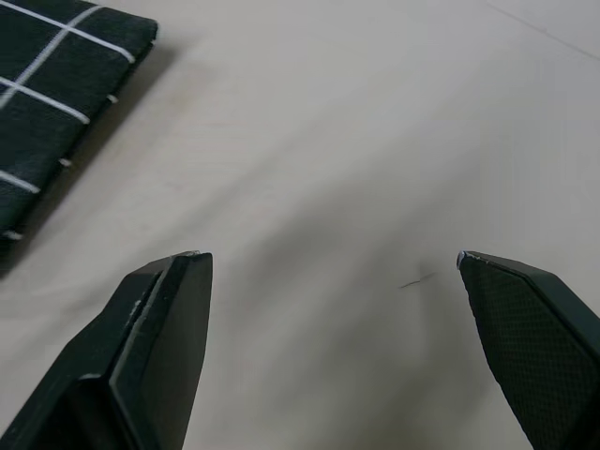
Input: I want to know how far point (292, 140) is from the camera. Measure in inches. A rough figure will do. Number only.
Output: 6
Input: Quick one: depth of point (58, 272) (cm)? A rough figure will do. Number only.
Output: 13
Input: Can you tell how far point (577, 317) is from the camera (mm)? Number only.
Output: 64
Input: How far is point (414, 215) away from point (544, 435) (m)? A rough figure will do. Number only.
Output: 0.09
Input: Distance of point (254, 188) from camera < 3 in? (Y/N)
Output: N
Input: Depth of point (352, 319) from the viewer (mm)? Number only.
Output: 128
